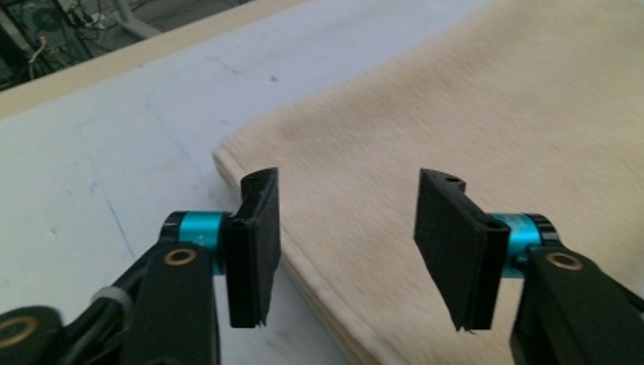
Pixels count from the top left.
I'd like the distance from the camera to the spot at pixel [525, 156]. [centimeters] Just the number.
18.8
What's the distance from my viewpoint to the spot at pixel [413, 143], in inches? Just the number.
7.6
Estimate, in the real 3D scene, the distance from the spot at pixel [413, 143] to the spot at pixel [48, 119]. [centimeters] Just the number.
26.9
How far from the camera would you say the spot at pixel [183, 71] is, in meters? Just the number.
0.292
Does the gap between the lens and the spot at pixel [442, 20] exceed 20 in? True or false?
False.
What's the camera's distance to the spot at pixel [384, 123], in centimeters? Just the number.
20.1
